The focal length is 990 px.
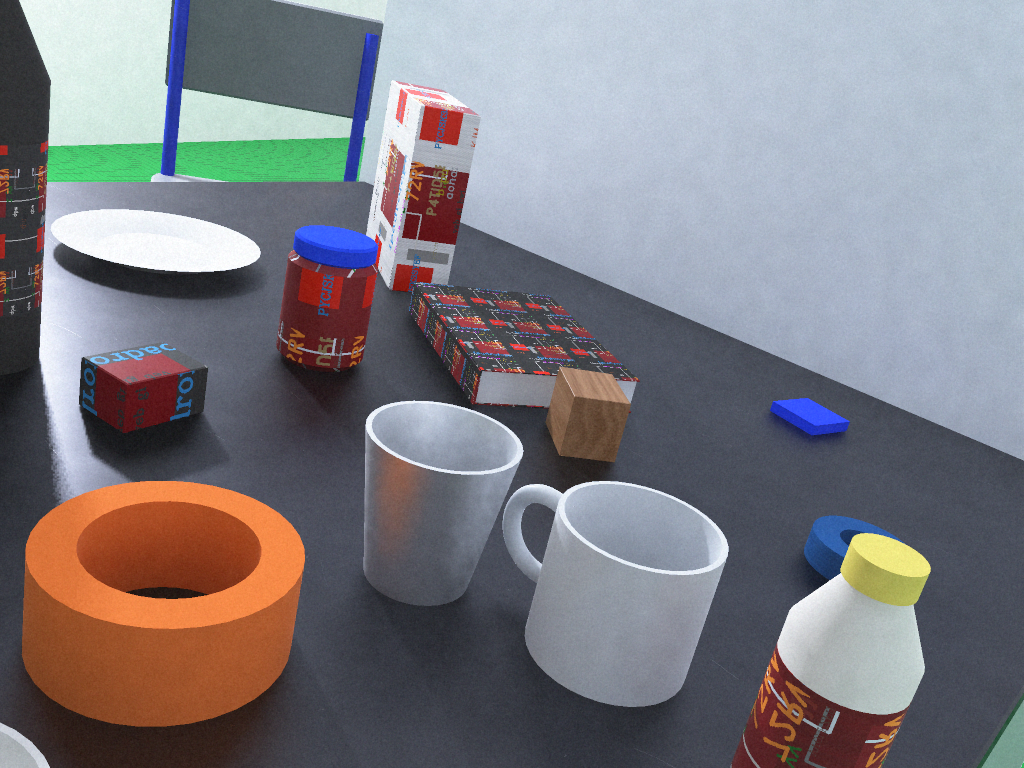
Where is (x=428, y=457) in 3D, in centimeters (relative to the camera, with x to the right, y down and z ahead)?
(-4.6, 4.1, 54.8)

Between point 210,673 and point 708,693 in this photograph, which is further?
point 708,693

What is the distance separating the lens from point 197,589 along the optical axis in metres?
0.483

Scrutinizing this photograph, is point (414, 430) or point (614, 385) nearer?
point (414, 430)

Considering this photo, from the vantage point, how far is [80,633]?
1.254 ft

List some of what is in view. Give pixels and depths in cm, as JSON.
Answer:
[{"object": "bottle", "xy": [842, 666], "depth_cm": 37.3}, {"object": "box", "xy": [420, 184], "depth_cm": 95.0}]

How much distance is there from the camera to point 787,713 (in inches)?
15.36

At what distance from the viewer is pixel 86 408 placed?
62.6cm

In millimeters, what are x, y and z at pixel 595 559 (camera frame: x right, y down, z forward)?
(38, 80, 452)

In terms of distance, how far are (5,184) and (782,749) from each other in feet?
1.745

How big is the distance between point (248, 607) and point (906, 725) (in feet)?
1.101

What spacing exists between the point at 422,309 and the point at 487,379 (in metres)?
0.162

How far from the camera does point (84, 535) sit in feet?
1.413

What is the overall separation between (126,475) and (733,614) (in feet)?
1.167

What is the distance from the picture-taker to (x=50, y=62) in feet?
12.649

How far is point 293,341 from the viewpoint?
75.2 cm

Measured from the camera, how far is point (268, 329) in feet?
2.690
